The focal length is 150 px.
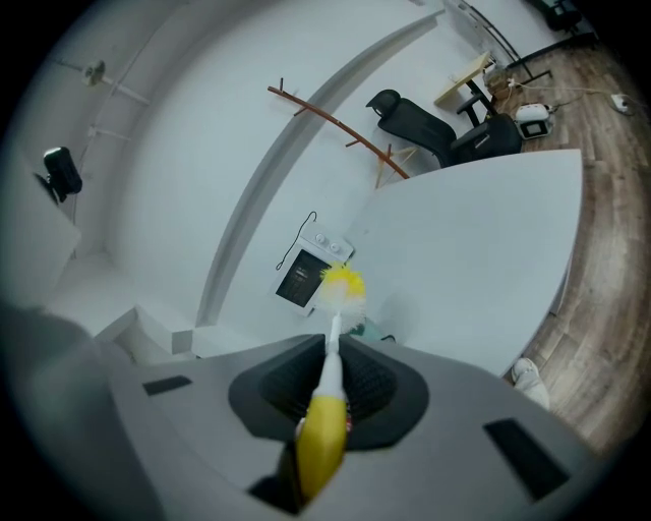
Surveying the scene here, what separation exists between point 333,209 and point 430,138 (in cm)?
81.3

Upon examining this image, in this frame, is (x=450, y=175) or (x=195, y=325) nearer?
(x=450, y=175)

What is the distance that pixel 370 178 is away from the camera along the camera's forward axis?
104.0cm

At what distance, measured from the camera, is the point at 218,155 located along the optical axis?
0.77m

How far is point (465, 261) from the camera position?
0.727ft

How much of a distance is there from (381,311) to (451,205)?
313 mm

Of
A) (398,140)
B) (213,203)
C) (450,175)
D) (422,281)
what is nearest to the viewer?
(422,281)

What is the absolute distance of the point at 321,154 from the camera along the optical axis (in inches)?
37.95

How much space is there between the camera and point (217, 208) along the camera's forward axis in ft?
2.84

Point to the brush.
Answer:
[322,433]

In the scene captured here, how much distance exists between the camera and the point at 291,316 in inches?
50.37

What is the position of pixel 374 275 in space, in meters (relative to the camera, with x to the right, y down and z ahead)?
(0.136, 0.050, 0.463)

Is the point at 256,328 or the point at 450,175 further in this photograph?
the point at 256,328

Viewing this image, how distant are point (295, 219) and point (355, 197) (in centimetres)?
46.1

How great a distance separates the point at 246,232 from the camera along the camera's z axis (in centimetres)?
105.7

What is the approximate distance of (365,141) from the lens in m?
0.78

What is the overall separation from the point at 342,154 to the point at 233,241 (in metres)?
1.04

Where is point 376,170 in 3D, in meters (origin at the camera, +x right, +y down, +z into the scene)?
(0.344, -0.660, 1.027)
